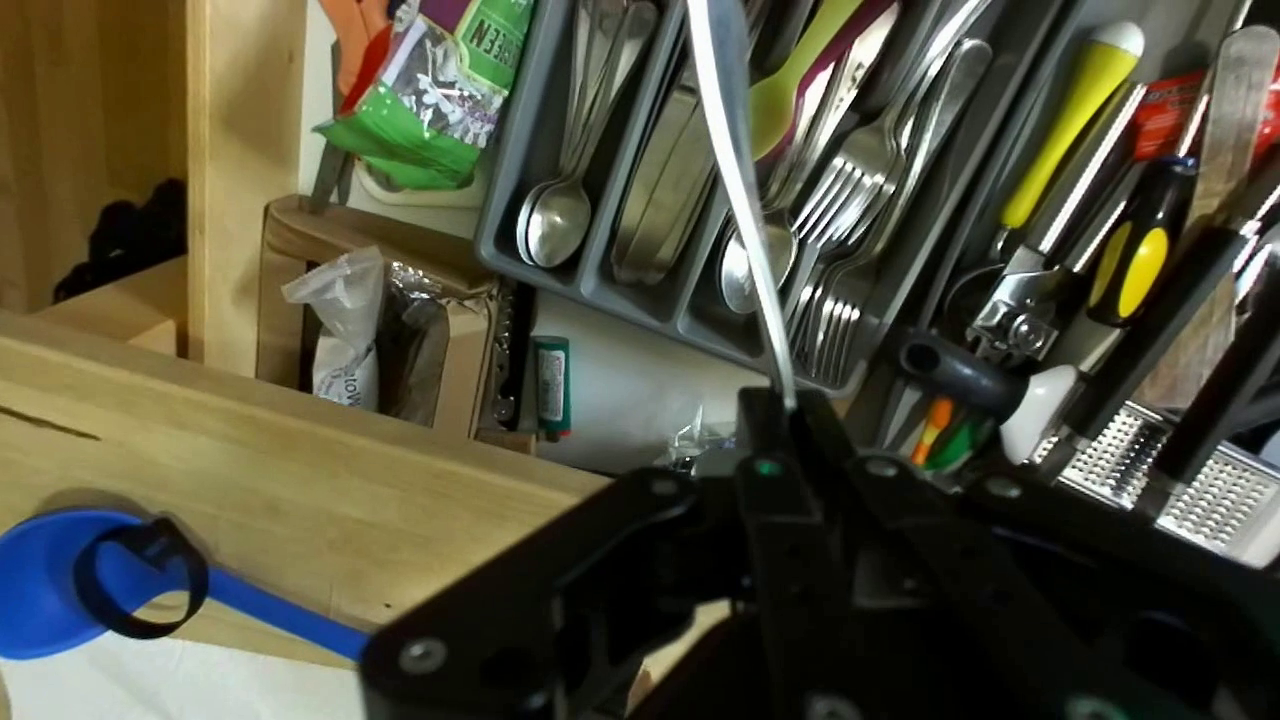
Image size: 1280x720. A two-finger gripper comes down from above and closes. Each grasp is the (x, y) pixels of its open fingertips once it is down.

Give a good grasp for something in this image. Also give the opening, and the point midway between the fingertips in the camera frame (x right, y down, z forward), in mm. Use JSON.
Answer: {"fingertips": [[919, 407], [966, 329]], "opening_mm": 53, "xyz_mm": [175, 3, 433]}

